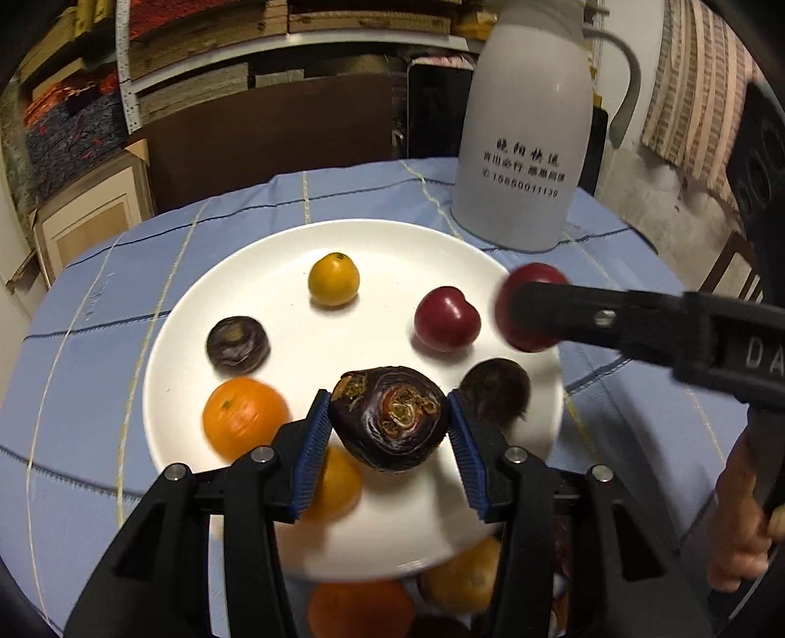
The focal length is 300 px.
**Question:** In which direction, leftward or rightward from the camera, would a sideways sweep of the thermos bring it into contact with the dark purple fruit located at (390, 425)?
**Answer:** leftward

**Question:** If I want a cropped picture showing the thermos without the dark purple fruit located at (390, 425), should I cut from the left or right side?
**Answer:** left

